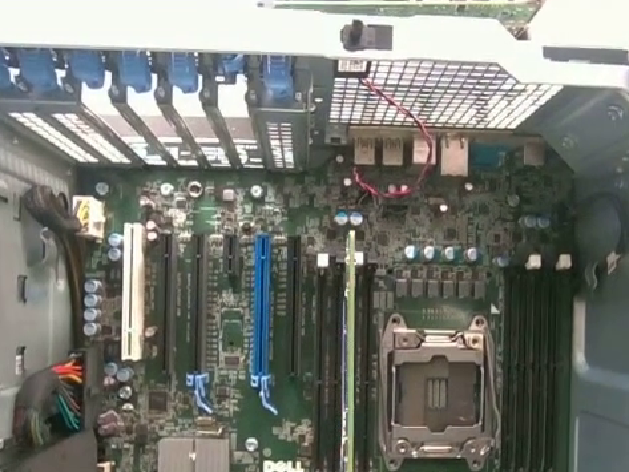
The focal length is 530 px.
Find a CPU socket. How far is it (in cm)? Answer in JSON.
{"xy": [435, 383], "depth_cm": 34.6}
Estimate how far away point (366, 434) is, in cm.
34.4
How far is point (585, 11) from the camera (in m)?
0.259
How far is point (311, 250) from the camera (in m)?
0.345
